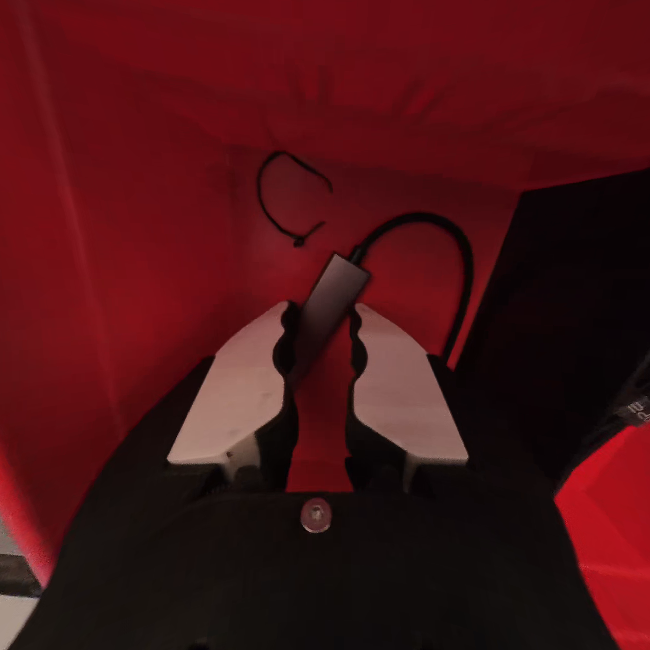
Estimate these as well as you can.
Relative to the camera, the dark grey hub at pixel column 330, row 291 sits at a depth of 13 centimeters.
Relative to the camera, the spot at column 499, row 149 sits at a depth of 8 centimeters.
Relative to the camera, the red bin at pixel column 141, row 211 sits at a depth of 7 centimeters.
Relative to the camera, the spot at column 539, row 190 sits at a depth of 11 centimeters.
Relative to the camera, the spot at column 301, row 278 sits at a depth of 14 centimeters.
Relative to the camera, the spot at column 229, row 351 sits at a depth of 10 centimeters.
